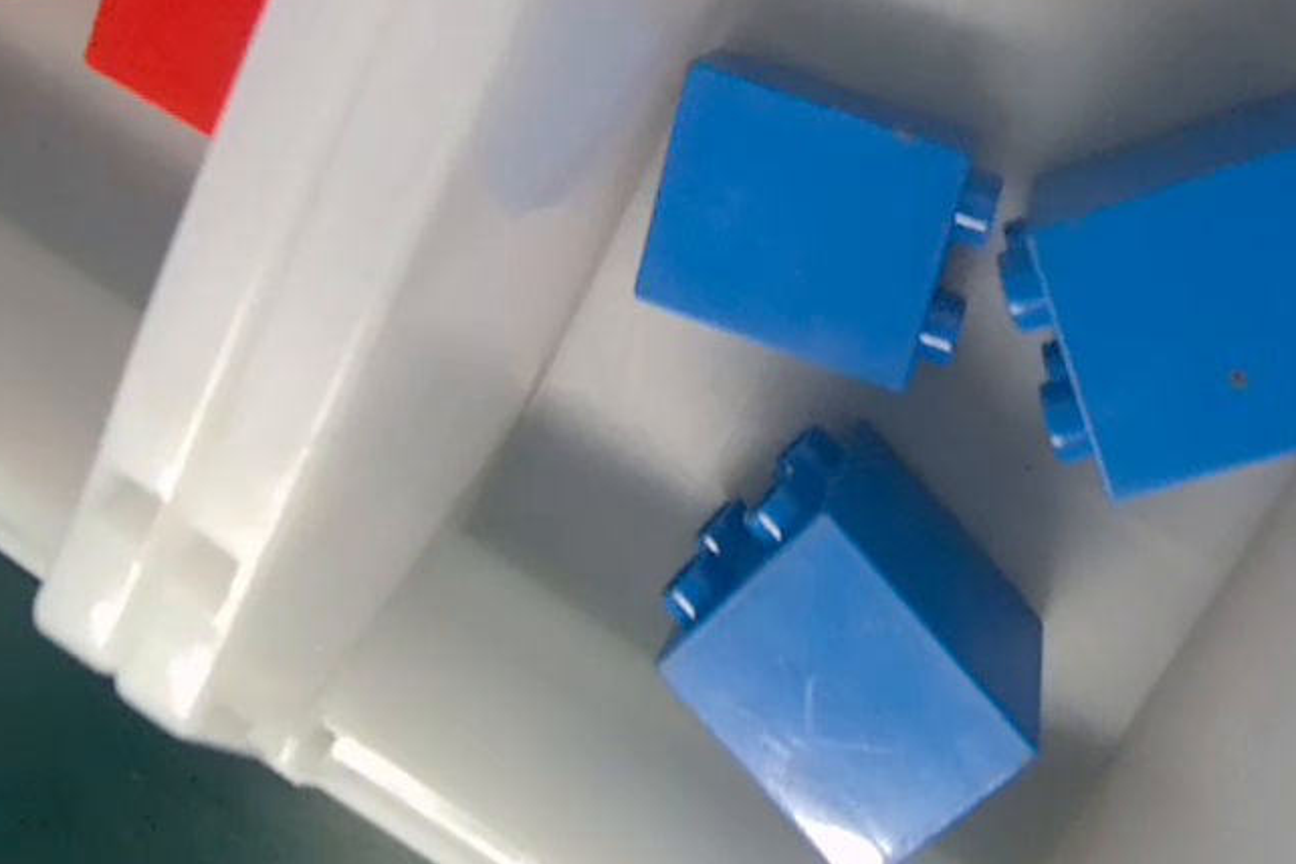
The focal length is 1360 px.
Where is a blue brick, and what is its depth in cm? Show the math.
Pixel: (824, 202)
Edges: (664, 165), (945, 268)
Apparent size = √((945 - 664)² + (268 - 165)²) = 299 px
Real size ≈ 3.8 cm
Distance = focal length × real size / apparent size = 1360 × 3.8 / 299 = 17.3 cm
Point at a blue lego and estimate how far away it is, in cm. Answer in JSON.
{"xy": [1214, 285], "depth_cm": 15.2}
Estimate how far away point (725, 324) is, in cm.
18.1
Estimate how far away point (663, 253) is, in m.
0.180
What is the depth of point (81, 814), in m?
0.245
